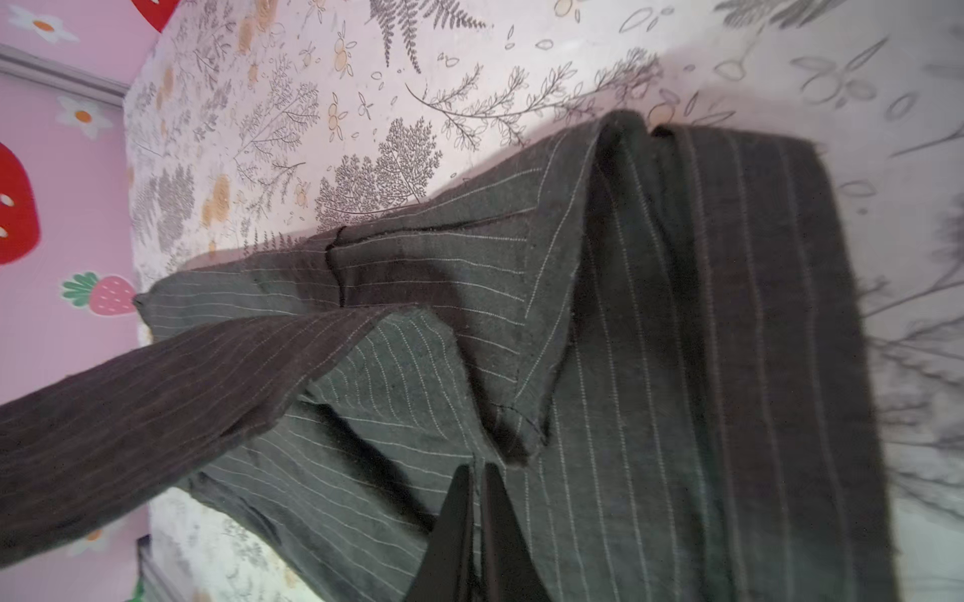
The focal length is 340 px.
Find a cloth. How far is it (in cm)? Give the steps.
Location: (594, 324)
Edge pixels: (122, 357), (863, 356)
Size in the image = sqrt((863 - 122)**2 + (357 - 356)**2) = 741 px
Real size ~ 28.4 cm
Distance = focal length * real size / size in the image = 340 * 28.4 / 741 = 13.0 cm
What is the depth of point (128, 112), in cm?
54.2
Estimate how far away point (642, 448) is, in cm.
11.5
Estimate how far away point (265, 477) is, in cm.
28.2
